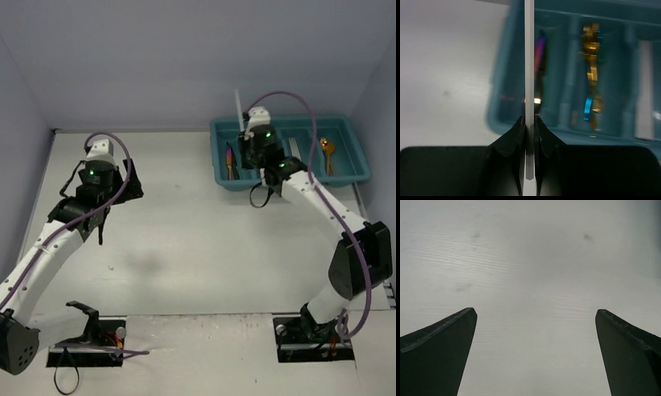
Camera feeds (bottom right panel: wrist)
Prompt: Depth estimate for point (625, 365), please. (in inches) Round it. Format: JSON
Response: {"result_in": 4}

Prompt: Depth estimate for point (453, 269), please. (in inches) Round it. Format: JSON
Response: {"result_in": 13}

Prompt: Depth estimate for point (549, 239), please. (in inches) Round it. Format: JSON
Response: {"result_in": 15}

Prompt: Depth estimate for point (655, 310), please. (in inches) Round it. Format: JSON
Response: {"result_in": 16}

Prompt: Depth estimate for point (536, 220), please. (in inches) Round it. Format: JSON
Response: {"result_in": 15}

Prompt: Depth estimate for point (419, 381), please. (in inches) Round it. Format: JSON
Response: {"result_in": 3}

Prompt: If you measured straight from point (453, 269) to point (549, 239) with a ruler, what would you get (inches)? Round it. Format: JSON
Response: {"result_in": 6}

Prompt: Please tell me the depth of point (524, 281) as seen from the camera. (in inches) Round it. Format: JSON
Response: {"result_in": 14}

